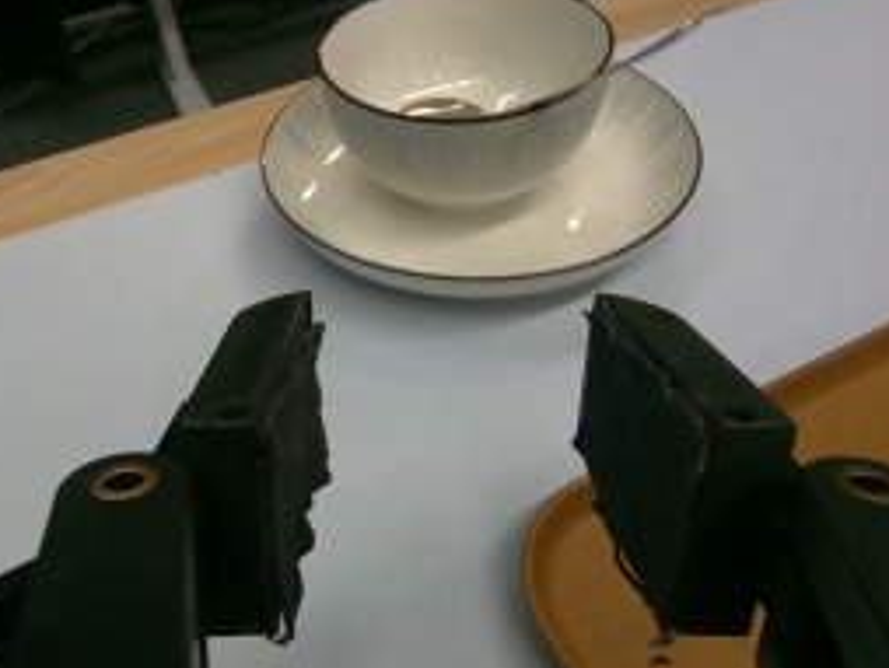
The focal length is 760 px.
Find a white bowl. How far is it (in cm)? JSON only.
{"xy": [498, 43], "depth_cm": 33.6}
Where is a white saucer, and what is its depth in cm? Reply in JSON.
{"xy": [533, 246], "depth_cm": 31.0}
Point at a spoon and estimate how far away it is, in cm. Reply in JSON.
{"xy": [673, 36], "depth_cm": 43.6}
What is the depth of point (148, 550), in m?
0.06
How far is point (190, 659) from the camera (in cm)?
5.3
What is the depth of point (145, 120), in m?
1.67
